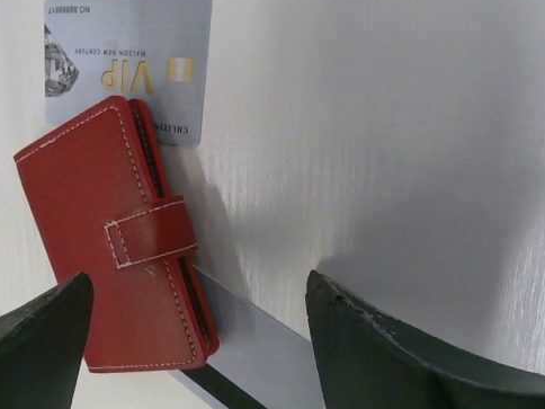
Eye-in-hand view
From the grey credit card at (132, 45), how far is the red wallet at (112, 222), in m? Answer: ~0.069 m
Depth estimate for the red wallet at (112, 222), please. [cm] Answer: I'd say 16.9 cm.
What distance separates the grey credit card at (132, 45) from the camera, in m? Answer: 0.171 m, roughly.
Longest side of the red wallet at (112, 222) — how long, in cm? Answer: I'd say 10.4 cm.
